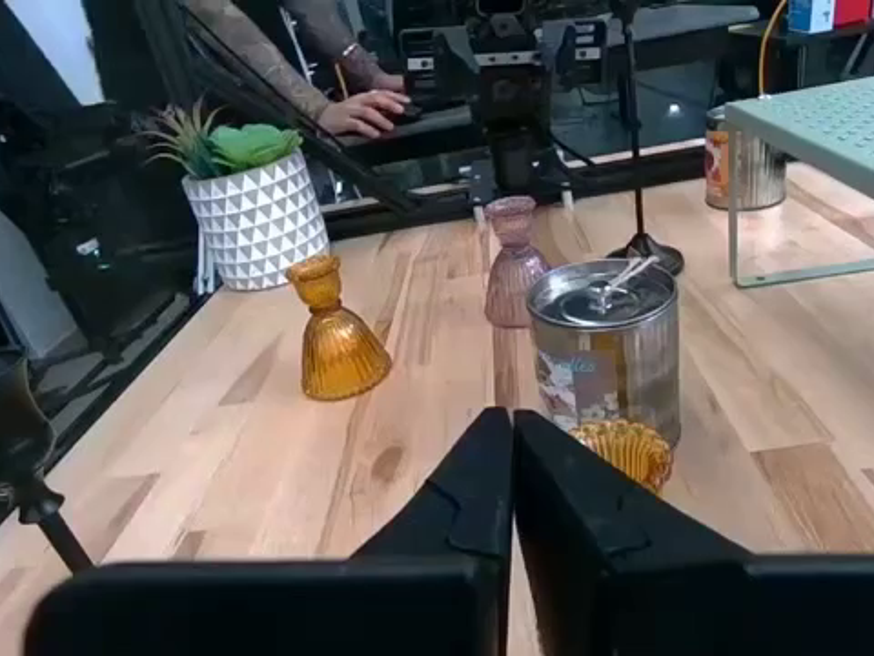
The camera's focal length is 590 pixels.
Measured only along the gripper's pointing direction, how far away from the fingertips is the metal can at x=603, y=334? 0.162 m
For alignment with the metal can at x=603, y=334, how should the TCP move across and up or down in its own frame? 0.051 m right; 0.042 m down
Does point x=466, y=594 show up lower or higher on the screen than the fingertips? lower
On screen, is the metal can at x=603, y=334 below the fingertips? no
